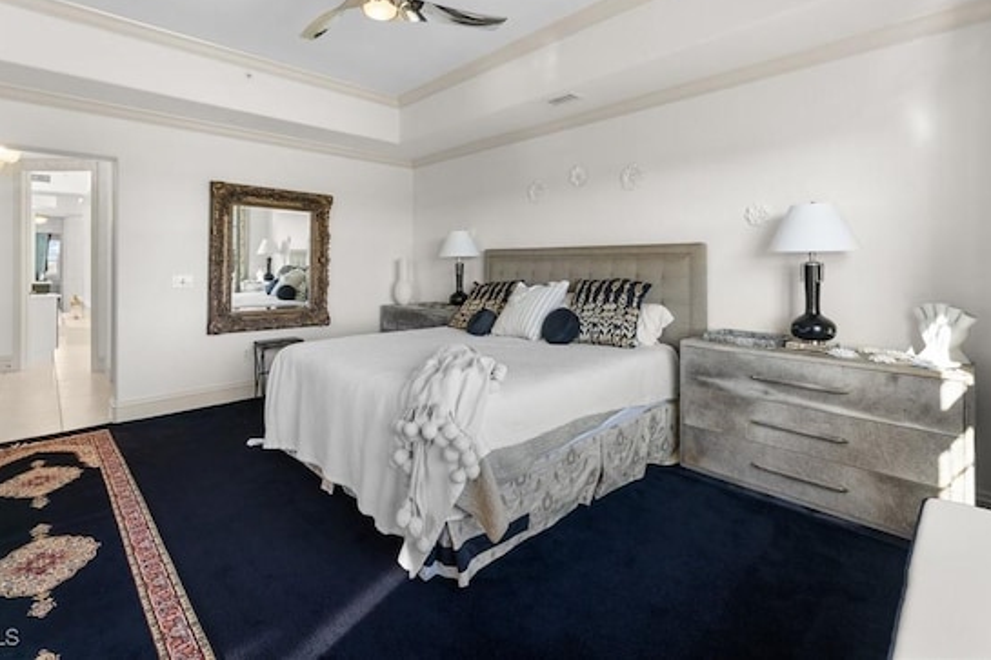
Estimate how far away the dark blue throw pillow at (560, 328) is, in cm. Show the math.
Edges: (541, 326), (581, 326)
True size ≈ 26.9 cm
Apparent size = 581 - 541 = 40 px
Focal length ≈ 490 px
Distance = focal length × true size / apparent size = 490 × 26.9 / 40 = 329.5 cm
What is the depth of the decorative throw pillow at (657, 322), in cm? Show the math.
Edges: (651, 303), (651, 346)
True size ≈ 28.1 cm
Apparent size = 346 - 303 = 43 px
Distance = focal length × true size / apparent size = 490 × 28.1 / 43 = 320.2 cm
